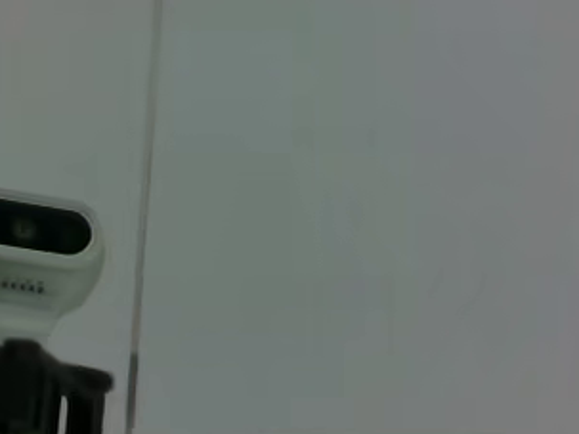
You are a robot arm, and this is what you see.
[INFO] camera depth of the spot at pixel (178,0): 0.815 meters
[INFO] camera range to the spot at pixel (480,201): 0.869 meters
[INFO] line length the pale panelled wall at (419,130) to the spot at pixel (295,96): 0.095 meters
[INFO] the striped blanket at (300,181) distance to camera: not found
